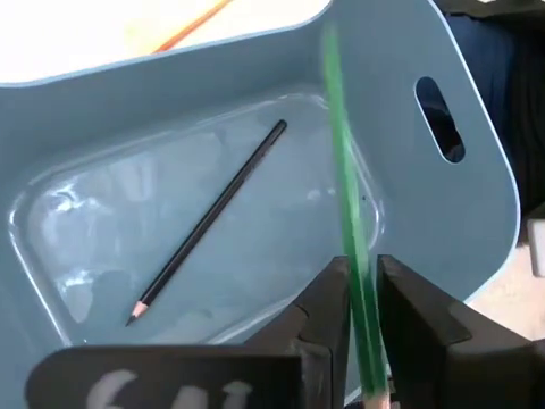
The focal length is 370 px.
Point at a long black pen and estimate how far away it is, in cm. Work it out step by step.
Position in the image: (214, 211)
Endpoints: (127, 325), (283, 121)
Size in the image = √((283 − 127)² + (325 − 121)²) = 257 px
Actual size ≈ 17.8 cm
Depth = focal length × actual size ÷ size in the image = 370 × 17.8 ÷ 257 = 25.6 cm
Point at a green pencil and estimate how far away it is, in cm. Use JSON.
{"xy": [367, 333], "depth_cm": 9.3}
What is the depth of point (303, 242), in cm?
28.6
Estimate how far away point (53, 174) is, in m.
0.222
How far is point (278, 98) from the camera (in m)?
0.291
